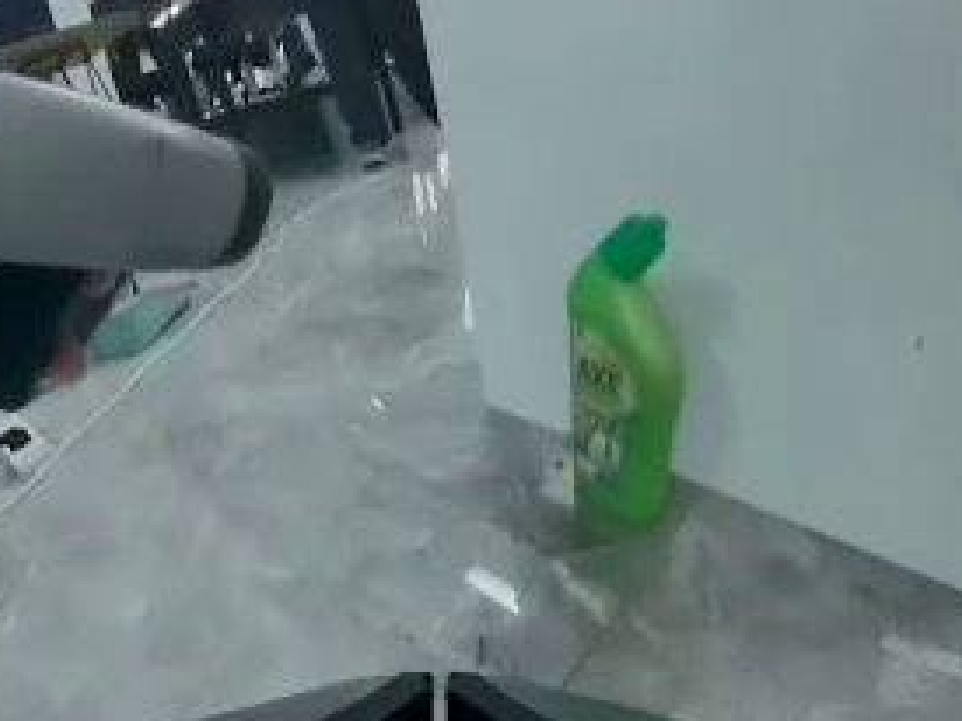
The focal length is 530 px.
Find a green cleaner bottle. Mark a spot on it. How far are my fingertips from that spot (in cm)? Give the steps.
Where the fingertips would meet: pixel (414, 688), depth ≈ 10.7 cm
Green cleaner bottle: pixel (627, 369), depth ≈ 28.7 cm
Forward = object depth - fingertip depth = 28.7 - 10.7 = 18.0 cm
Right of the fingertips ≈ 10.9 cm
Down from the fingertips ≈ -9.3 cm
Straight-line distance = √(forward² + right² + down²) = √(18.0² + 10.9² + (-9.3)²) = 23.0 cm
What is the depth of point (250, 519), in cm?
42.9
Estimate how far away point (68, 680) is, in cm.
32.2
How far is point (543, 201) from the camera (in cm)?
33.5
